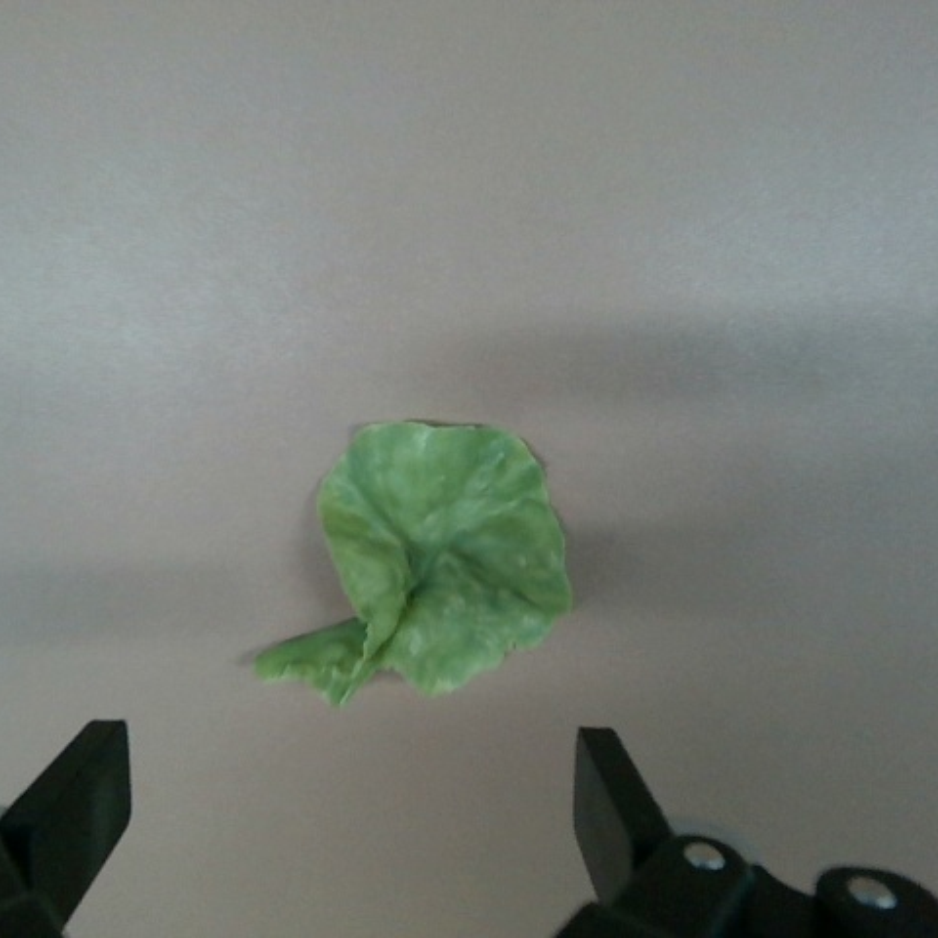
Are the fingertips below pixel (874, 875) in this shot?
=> no
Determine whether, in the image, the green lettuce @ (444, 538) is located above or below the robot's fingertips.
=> above
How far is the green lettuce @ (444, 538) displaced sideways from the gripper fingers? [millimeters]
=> 27 right
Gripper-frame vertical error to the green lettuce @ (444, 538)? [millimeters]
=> 26 up
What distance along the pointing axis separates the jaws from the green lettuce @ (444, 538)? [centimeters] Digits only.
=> 14.1
